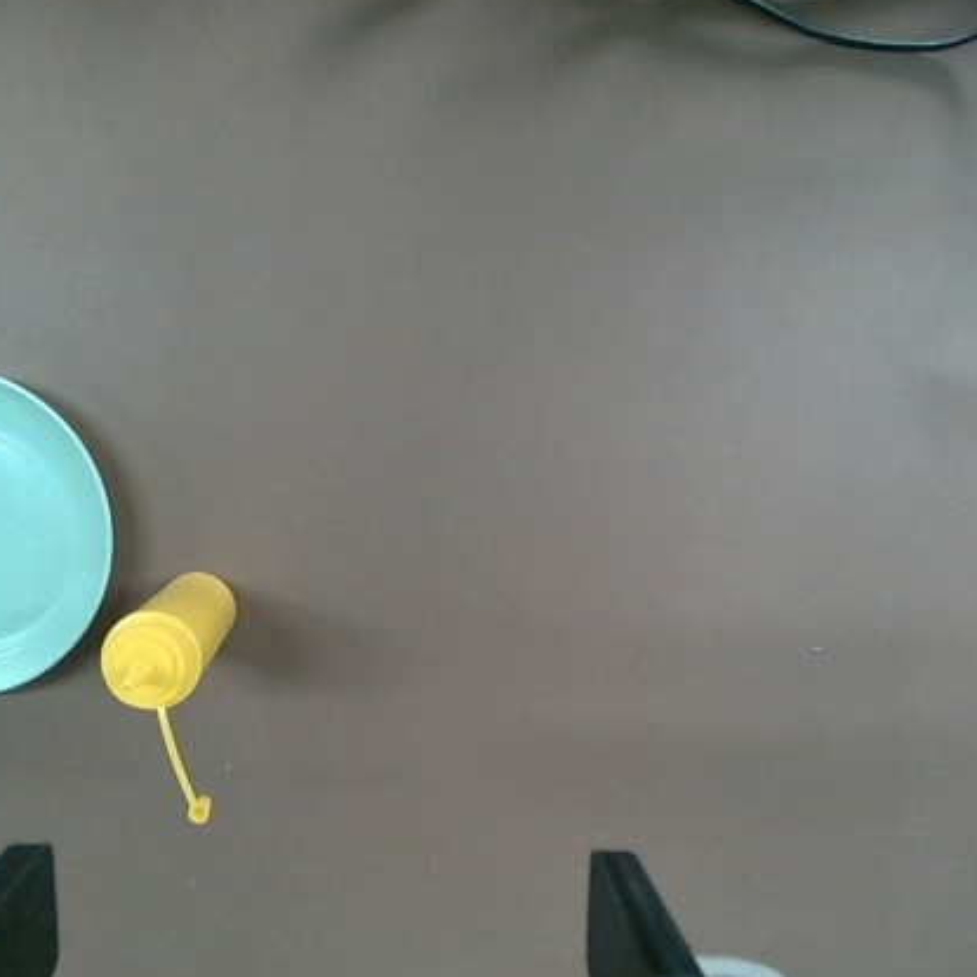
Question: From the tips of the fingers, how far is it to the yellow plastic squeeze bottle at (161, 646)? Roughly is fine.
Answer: 28 centimetres.

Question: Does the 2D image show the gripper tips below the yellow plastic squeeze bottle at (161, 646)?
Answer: Yes.

